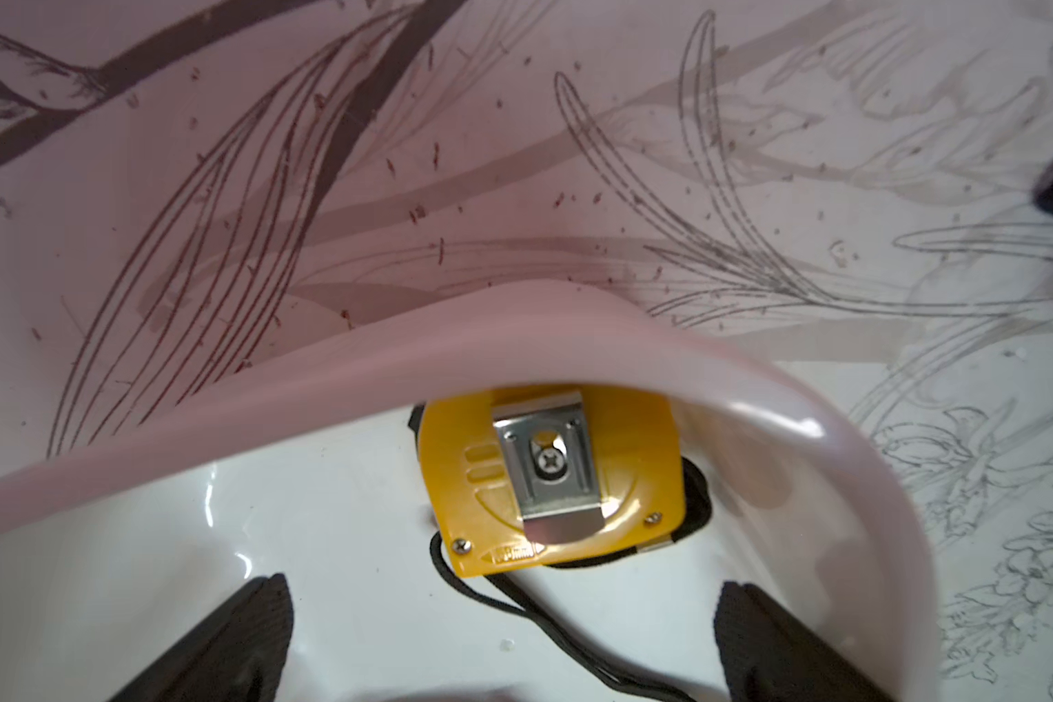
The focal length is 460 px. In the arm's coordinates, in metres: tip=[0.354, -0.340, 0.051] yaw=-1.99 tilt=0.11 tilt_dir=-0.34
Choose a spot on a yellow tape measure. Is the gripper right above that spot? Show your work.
Yellow tape measure: pixel (554, 477)
Going straight down, the gripper lands at: (509, 558)
Offset right in the image ~ 0.009 m
Offset up in the image ~ 0.022 m
Image right, in the arm's axes = (cos(yaw), sin(yaw)) = (cos(-1.99), sin(-1.99)) = (-0.407, -0.913)
Image up, in the arm's axes = (-sin(yaw), cos(yaw)) = (0.913, -0.407)
Move = offset right * image right + offset up * image up = 0.009 * (-0.407, -0.913) + 0.022 * (0.913, -0.407) = (0.016, -0.017) m
New position = tip + move = (0.354, -0.340) + (0.016, -0.017) = (0.370, -0.357) m
Distance to move = sqrt(0.016**2 + (-0.017)**2) = 0.023 m
Lined up (within 0.02 m)? 0.023 >= 0.02, so no
